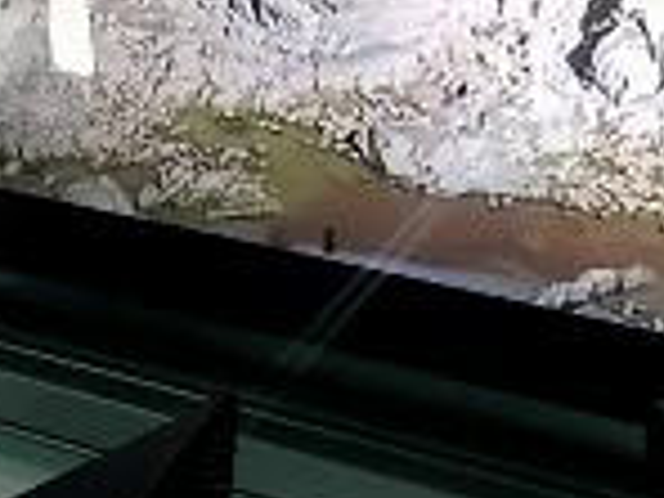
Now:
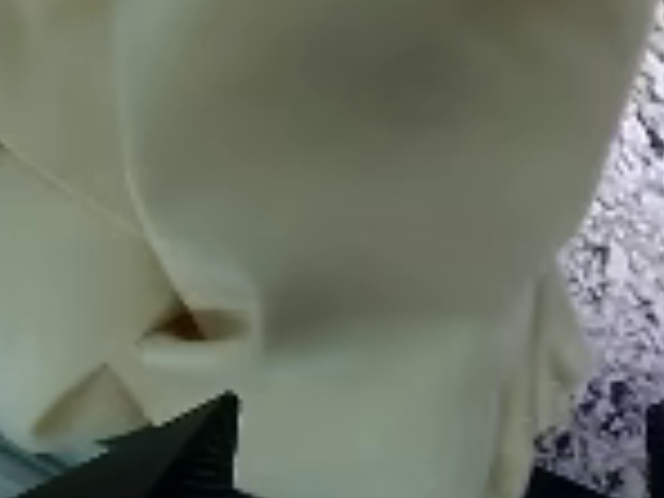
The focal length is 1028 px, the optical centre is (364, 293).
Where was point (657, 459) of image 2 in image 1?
on the gripper
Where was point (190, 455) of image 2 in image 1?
on the gripper
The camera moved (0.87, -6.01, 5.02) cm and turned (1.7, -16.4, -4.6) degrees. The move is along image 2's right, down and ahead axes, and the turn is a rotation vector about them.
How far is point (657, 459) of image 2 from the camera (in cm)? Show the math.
In image 1: it moves with the camera, so can't triangulate
Depth ~ 15.9 cm
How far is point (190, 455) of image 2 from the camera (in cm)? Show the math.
In image 1: it moves with the camera, so can't triangulate
Depth ~ 14.1 cm
